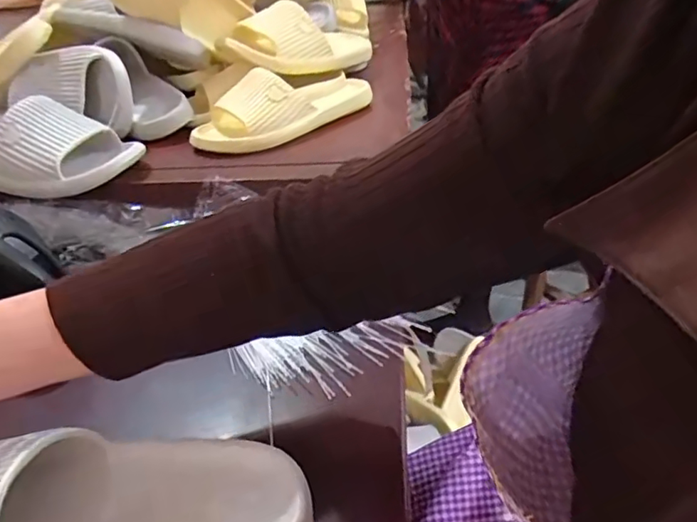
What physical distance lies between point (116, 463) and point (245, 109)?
414mm

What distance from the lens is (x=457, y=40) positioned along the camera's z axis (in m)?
1.215

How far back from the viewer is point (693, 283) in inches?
7.43

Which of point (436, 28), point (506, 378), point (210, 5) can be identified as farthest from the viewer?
point (436, 28)

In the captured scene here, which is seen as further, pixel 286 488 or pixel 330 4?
pixel 330 4

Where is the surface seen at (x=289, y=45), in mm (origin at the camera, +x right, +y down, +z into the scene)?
(-78, -285, 721)

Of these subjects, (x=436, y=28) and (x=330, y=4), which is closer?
(x=330, y=4)

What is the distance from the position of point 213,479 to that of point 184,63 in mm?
588

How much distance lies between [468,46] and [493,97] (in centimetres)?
102.6

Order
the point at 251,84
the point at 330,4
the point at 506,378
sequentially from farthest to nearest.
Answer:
the point at 330,4 > the point at 251,84 > the point at 506,378

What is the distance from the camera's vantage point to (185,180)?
57.6 centimetres

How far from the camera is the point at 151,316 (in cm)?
32.8

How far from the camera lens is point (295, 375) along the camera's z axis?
43.3cm

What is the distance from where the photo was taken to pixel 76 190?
55.5 centimetres

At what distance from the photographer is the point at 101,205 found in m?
0.560

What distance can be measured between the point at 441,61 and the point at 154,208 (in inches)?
34.97

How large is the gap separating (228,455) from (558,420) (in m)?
0.211

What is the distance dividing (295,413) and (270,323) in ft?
0.305

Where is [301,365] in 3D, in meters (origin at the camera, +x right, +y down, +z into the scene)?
(-0.038, 0.084, 0.439)

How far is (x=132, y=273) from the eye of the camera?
1.051ft

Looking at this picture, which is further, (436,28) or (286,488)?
(436,28)

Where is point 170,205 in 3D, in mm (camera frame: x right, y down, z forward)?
(-185, -58, 560)

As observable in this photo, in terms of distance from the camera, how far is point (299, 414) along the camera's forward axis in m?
0.407
